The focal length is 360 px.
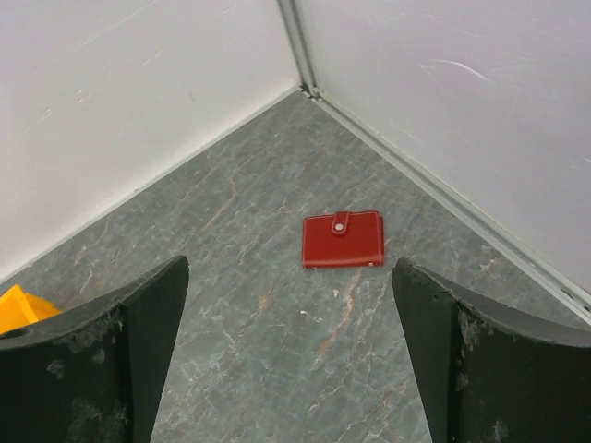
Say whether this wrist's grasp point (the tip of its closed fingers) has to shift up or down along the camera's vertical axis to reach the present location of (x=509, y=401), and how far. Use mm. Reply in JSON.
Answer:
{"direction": "down", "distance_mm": 18}

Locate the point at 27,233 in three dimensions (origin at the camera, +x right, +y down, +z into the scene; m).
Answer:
(-0.470, 0.018, 0.631)

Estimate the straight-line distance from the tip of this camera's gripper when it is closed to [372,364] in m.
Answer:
0.30

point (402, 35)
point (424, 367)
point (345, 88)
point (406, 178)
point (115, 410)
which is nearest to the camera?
point (115, 410)

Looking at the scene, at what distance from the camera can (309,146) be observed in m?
0.61

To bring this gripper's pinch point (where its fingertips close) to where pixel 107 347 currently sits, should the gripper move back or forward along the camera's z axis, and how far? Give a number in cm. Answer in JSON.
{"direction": "back", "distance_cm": 6.4}

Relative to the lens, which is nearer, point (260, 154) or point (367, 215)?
point (367, 215)

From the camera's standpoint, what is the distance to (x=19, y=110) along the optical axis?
1.689ft

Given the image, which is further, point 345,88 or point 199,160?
point 199,160

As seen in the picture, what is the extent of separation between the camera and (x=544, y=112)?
0.32 m

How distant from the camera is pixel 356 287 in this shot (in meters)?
0.45

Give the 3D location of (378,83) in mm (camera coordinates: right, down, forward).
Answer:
(121, -200, 518)

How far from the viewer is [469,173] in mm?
456

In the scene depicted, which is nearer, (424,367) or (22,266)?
(424,367)

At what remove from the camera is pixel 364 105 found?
0.59 meters

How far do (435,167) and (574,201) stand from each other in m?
0.19

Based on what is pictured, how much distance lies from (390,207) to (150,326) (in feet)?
1.42

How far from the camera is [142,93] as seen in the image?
588 millimetres

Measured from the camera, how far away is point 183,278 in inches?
5.69

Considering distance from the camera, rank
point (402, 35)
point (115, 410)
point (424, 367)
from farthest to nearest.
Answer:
point (402, 35)
point (424, 367)
point (115, 410)

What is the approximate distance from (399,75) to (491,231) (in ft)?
0.76

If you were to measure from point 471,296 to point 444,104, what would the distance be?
386 millimetres

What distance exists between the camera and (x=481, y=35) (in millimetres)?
331

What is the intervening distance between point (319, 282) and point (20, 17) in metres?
0.51

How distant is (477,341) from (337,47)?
1.860ft

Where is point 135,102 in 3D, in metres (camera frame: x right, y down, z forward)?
(-0.261, -0.197, 0.591)

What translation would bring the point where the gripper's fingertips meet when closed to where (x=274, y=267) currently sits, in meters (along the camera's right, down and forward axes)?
(-0.024, 0.044, 0.351)
